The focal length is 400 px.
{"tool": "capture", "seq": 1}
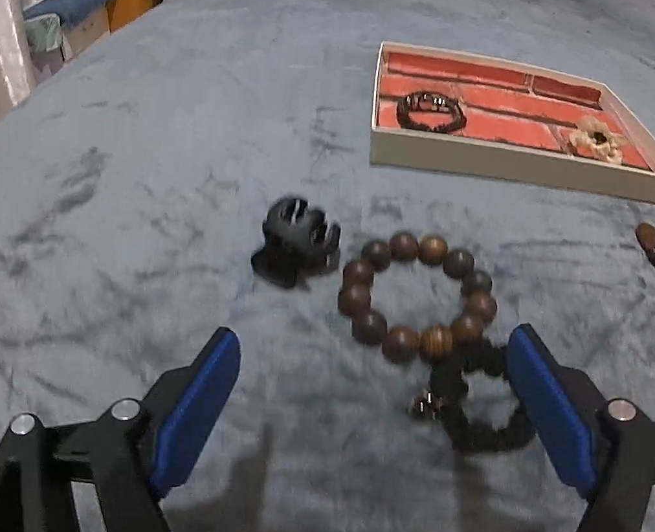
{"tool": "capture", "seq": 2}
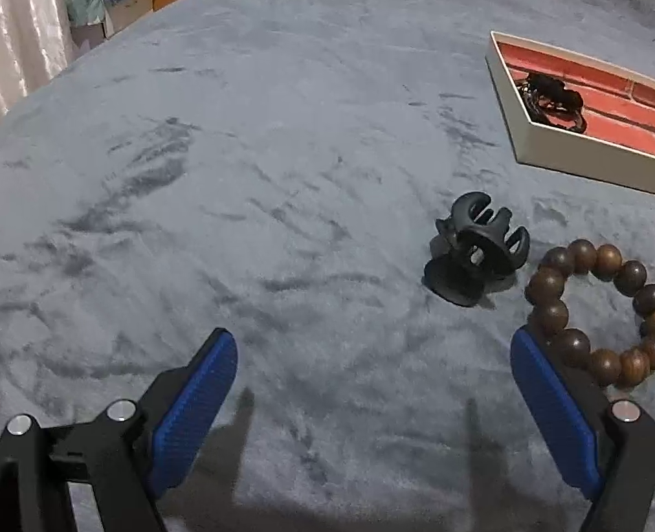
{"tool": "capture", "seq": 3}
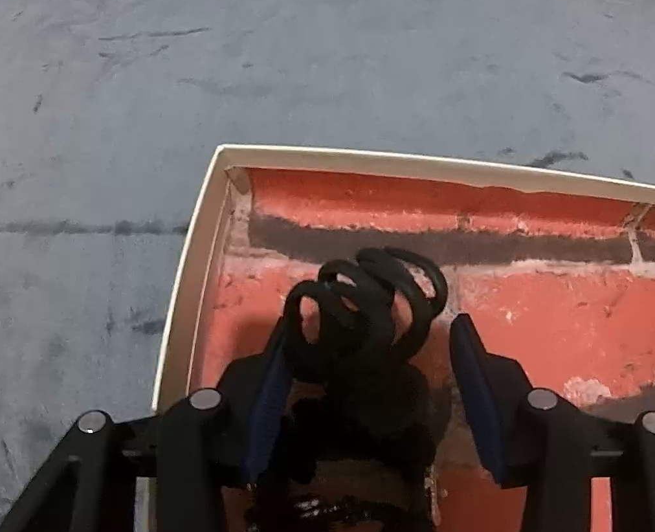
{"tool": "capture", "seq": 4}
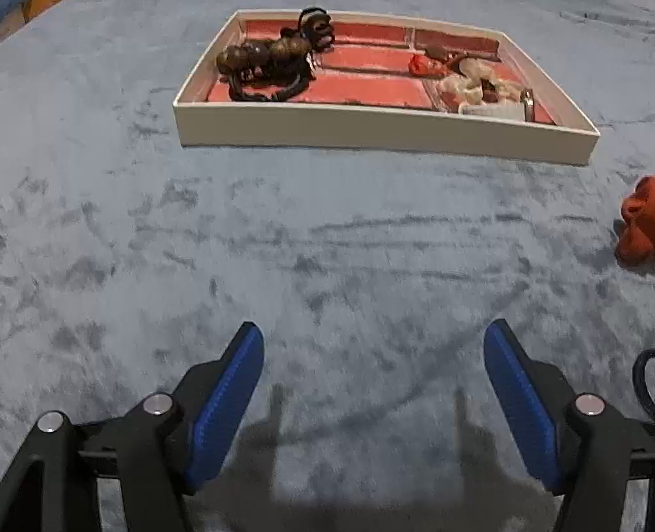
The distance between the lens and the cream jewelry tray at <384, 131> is 0.257 m.
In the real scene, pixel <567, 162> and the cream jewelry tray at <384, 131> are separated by 0.160 m, point to point.
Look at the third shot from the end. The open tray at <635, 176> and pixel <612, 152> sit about 0.034 m from each other.
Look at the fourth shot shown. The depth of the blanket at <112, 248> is 0.206 m.
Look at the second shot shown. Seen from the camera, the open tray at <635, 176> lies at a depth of 0.236 m.
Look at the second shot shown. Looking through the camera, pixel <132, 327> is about 0.176 m away.
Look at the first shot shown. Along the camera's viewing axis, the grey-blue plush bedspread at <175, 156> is 0.327 m out.
